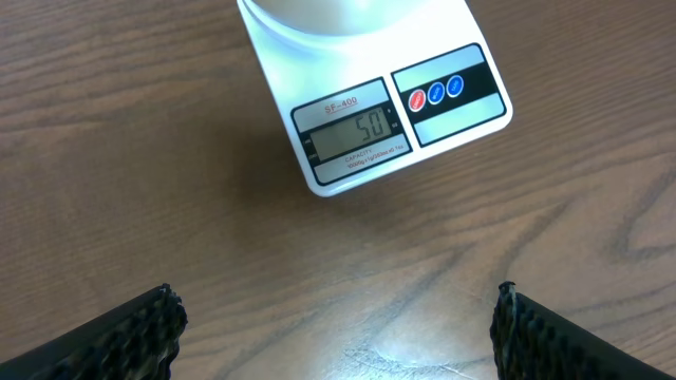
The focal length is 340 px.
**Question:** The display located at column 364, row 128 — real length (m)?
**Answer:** approximately 0.05 metres

